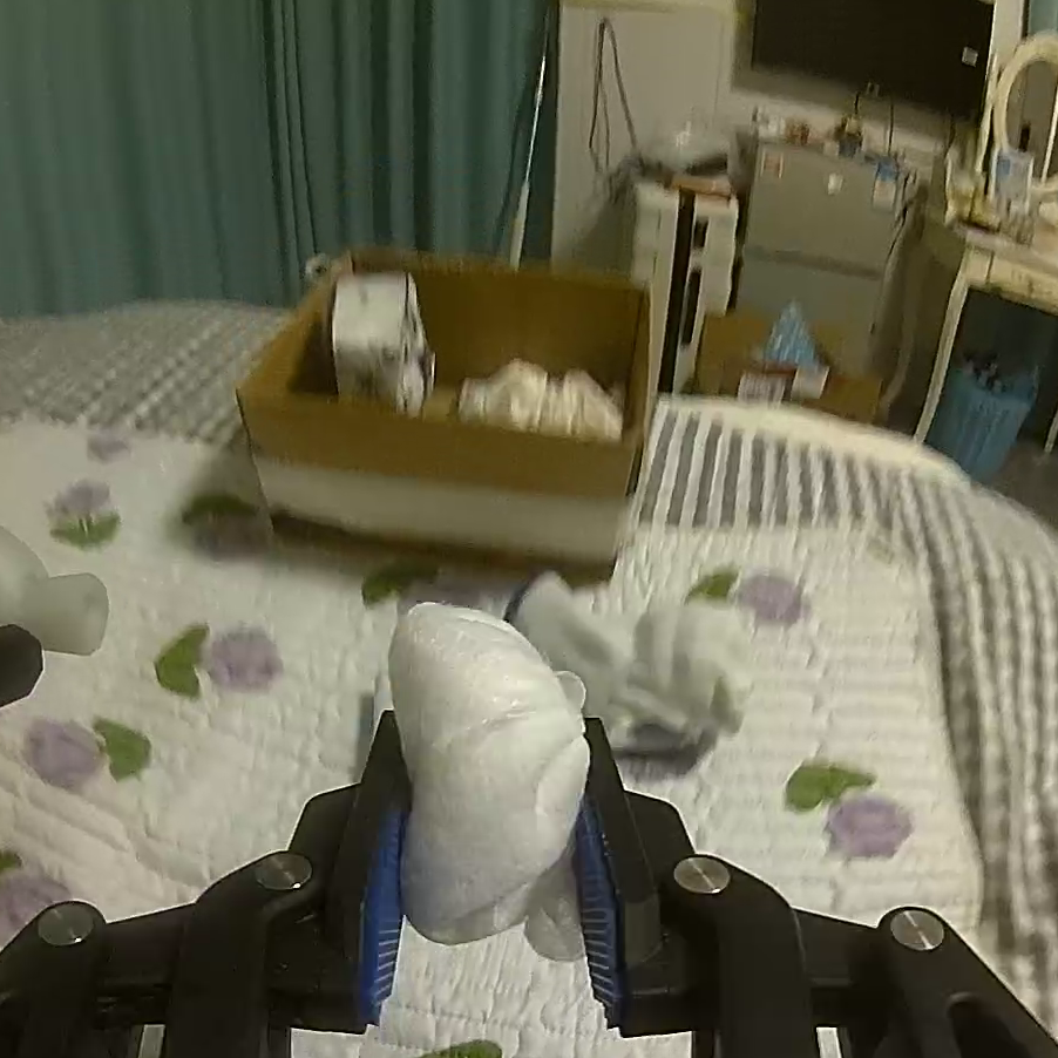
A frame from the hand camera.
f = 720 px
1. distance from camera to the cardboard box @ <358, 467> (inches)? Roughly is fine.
Roughly 15 inches
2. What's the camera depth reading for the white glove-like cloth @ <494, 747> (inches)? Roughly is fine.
Roughly 4 inches
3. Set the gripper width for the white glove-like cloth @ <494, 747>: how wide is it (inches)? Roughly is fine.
Roughly 1 inch
